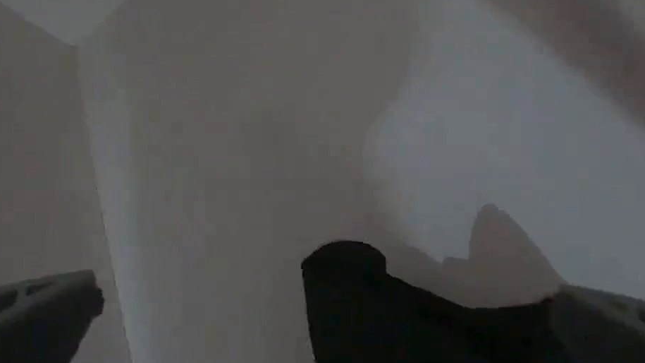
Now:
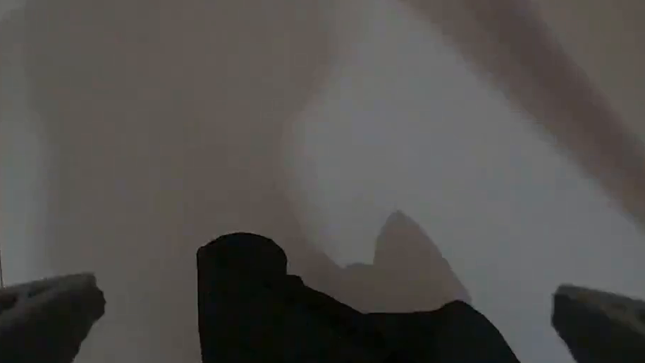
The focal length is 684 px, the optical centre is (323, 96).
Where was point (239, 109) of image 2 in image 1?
[325, 113]
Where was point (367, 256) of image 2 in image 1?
[463, 251]
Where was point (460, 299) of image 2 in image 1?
[560, 290]
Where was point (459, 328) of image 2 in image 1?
[558, 319]
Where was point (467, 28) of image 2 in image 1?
[545, 17]
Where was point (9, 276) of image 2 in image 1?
[124, 284]
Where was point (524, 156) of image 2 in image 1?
[612, 145]
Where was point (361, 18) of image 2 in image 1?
[437, 13]
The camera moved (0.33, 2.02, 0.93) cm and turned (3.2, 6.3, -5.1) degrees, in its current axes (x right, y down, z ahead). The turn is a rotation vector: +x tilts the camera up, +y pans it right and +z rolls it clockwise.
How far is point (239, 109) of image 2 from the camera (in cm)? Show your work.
In image 1: (325, 113)
Lens distortion: small
Without the rotation = (325, 113) rotated by (-3.2, -6.3, 5.1) degrees = (246, 148)
Parallax in y = 148 - 109 = 39 px
Pixels from centre = 148 - 96 = 52 px
Depth = (focal length * move down - pixels from centre * move ahead) / parallax = (684 * 2.02 - 52 * 0.93) / 39 = (1381.68 - 48.36) / 39 = 1333.32 / 39 = 34.2 cm
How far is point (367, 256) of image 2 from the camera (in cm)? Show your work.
In image 1: (463, 251)
Lens distortion: small
Without the rotation = (463, 251) rotated by (-3.2, -6.3, 5.1) degrees = (372, 298)
Parallax in y = 298 - 256 = 42 px
Pixels from centre = 298 - 96 = 202 px
Depth = (focal length * move down - pixels from centre * move ahead) / parallax = (684 * 2.02 - 202 * 0.93) / 42 = (1381.68 - 187.86) / 42 = 1193.82 / 42 = 28.4 cm
